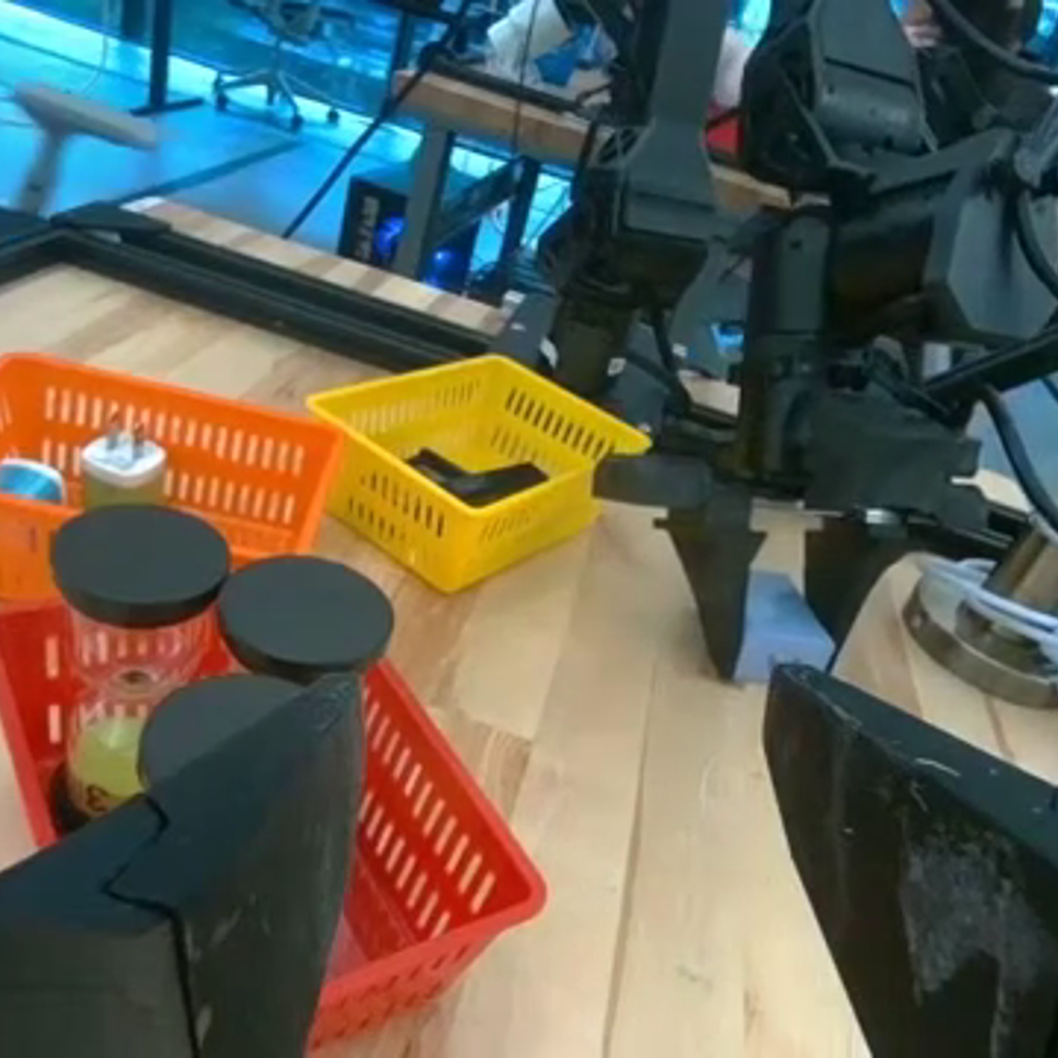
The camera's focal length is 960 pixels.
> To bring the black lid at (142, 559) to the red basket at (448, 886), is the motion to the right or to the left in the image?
right
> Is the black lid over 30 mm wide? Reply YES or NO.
YES
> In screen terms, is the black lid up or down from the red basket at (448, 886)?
up
